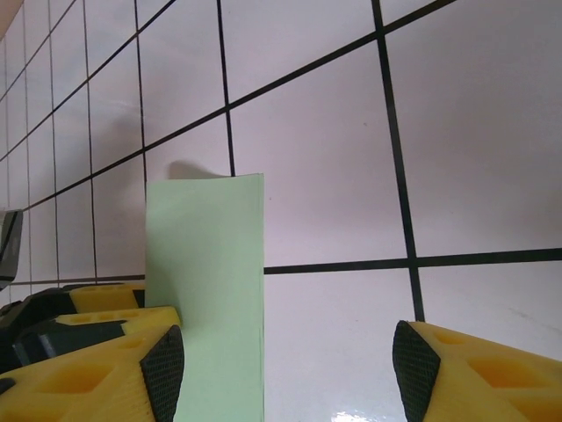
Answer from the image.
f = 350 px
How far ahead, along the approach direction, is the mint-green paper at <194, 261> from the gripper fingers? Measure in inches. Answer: The approach-axis offset between the TCP and the mint-green paper at <194, 261> is 4.9 inches.
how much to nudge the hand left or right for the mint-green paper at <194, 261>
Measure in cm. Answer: In the left-right direction, the mint-green paper at <194, 261> is displaced from the claw by 6.0 centimetres to the left.
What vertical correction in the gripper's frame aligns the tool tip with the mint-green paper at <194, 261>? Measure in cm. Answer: The TCP, moving up or down in the gripper's frame to center on the mint-green paper at <194, 261>, needs to go 5.9 centimetres down.
